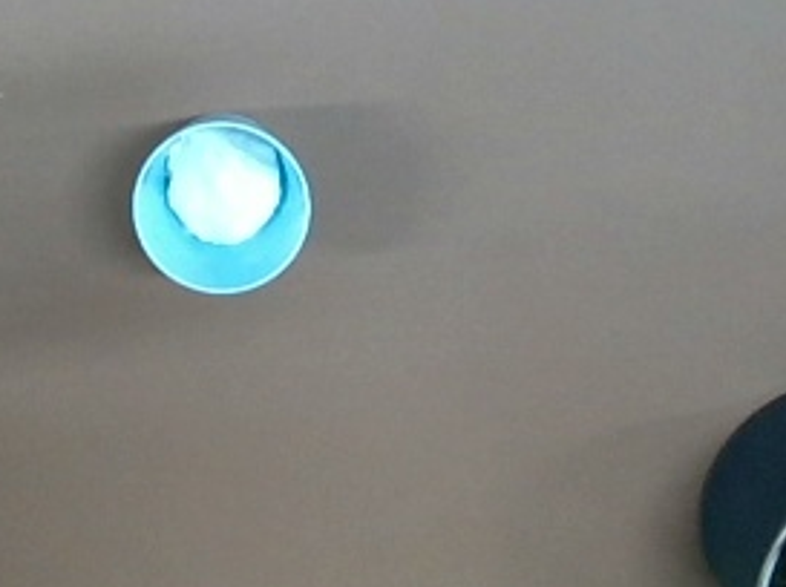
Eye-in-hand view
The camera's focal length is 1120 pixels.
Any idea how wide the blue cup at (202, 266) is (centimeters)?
8.6cm
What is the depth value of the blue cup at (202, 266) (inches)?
21.5in
